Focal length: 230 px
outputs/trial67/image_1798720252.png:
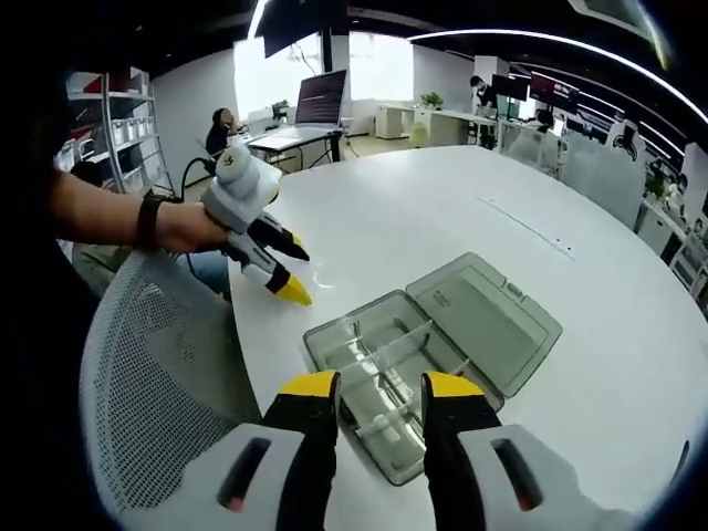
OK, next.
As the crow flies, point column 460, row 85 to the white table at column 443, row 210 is 6.36 m.
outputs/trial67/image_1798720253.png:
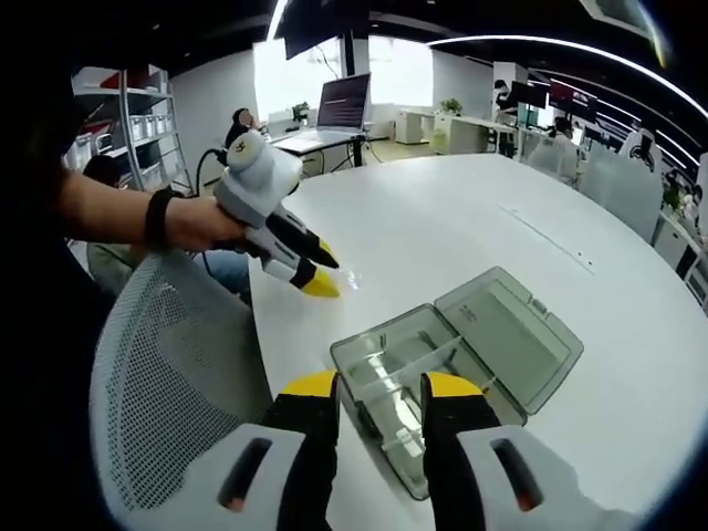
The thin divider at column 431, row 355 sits 0.20 m from the camera.
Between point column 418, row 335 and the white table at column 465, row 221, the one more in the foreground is point column 418, row 335.
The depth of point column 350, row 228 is 0.46 m.
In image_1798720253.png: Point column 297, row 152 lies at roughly 0.66 m from the camera.
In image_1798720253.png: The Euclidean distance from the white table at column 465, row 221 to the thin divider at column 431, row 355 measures 0.36 m.
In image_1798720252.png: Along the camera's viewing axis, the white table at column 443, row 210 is 0.48 m out.
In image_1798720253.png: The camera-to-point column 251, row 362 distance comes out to 0.26 m.
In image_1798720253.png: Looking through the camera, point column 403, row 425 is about 0.19 m away.
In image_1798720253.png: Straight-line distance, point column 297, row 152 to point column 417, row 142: 4.68 m.
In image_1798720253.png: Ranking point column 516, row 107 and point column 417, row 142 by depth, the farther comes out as point column 417, row 142.
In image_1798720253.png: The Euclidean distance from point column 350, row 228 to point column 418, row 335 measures 0.27 m.
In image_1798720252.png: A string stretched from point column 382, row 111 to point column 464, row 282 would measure 5.08 m.
